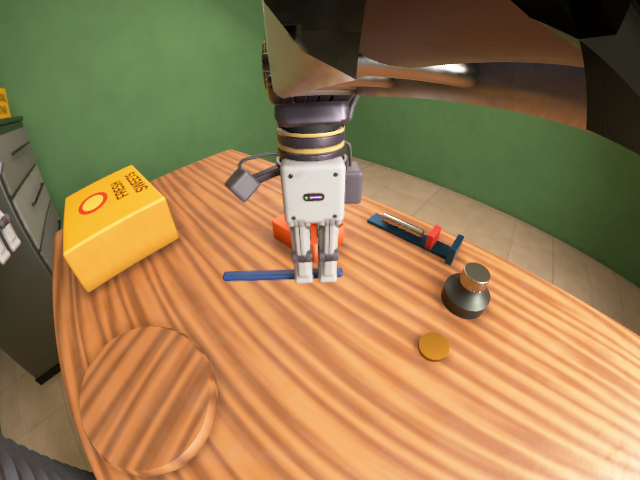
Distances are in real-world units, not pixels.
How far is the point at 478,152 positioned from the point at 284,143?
266.5 centimetres

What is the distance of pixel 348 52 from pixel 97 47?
2544 millimetres

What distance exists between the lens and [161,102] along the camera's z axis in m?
1.840

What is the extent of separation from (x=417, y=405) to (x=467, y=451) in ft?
0.393

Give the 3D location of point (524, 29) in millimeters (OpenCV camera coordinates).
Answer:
(20, -21, 15)

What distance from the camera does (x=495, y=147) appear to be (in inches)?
81.01

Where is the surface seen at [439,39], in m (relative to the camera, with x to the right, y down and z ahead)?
(0.017, -0.029, 0.028)

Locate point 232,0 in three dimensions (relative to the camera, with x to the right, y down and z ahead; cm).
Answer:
(-85.2, -233.1, 174.7)

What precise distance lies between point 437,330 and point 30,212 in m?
1.748

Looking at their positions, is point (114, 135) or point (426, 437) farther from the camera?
point (114, 135)

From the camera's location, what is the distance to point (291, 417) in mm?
341

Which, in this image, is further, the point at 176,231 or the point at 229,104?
the point at 229,104

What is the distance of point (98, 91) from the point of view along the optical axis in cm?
135.5

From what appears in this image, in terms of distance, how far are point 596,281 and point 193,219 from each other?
2997mm

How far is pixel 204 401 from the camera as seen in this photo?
1.097 feet

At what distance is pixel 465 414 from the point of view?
322mm

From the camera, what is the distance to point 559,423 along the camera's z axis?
10.08 inches

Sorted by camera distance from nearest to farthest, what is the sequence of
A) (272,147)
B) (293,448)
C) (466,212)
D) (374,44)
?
1. (374,44)
2. (293,448)
3. (466,212)
4. (272,147)

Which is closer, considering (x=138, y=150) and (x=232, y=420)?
(x=232, y=420)

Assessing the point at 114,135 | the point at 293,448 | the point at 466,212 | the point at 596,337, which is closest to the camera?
the point at 293,448

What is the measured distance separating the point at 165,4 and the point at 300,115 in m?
2.571

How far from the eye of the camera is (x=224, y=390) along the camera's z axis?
0.371 metres

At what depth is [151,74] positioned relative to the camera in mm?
1637
